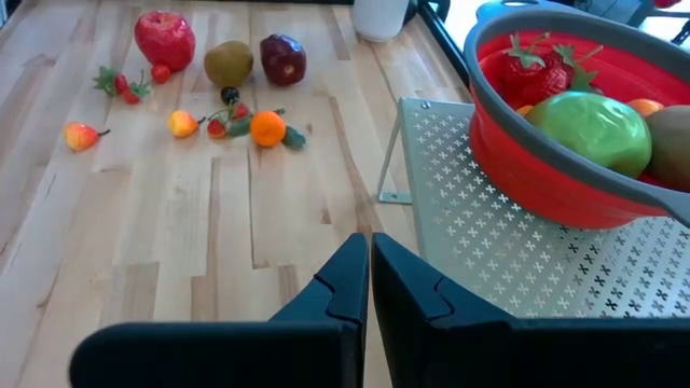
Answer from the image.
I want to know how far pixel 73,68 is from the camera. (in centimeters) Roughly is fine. 50 cm
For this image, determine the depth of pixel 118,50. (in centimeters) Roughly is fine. 54 cm
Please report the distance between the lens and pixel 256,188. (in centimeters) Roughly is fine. 41 cm
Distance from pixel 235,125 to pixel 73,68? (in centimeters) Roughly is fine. 27 cm
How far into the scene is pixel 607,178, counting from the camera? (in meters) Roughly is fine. 0.17 m
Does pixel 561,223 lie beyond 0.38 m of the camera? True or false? False
